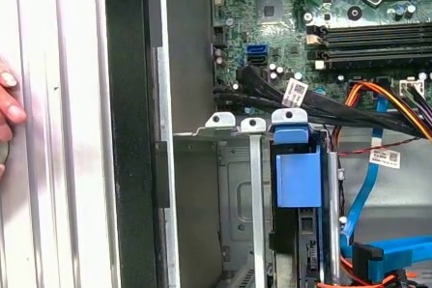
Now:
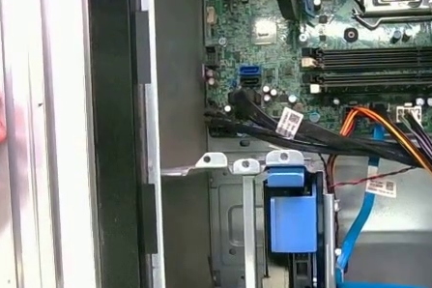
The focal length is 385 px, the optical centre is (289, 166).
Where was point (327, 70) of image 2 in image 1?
[331, 47]
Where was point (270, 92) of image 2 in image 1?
[276, 69]
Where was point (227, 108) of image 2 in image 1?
[235, 86]
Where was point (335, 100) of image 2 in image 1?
[340, 77]
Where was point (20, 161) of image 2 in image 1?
[37, 142]
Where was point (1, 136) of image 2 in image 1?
[21, 116]
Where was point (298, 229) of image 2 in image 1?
[303, 185]
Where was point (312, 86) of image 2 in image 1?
[317, 62]
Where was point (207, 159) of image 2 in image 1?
[216, 119]
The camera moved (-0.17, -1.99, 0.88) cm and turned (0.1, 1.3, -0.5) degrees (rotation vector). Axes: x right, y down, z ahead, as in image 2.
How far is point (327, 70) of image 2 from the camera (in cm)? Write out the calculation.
Match in image 1: (331, 47)
Lens distortion: small
Without the rotation = (331, 47) rotated by (-0.1, -1.3, 0.5) degrees = (323, 48)
Disparity in y = 48 - 70 = -22 px
Pixels from centre = 48 - 166 = -118 px
Depth = (focal length * move down - pixels from centre * move ahead) / disparity = (385 * (-1.99) - (-118) * 0.88) / (-22) = (-766.15 - (-103.84)) / (-22) = -662.31 / (-22) = 30.1 cm
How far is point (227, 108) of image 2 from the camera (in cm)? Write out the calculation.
Match in image 1: (235, 86)
Lens distortion: small
Without the rotation = (235, 86) rotated by (-0.1, -1.3, 0.5) degrees = (227, 86)
Disparity in y = 86 - 108 = -22 px
Pixels from centre = 86 - 166 = -80 px
Depth = (focal length * move down - pixels from centre * move ahead) / disparity = (385 * (-1.99) - (-80) * 0.88) / (-22) = (-766.15 - (-70.4)) / (-22) = -695.75 / (-22) = 31.6 cm
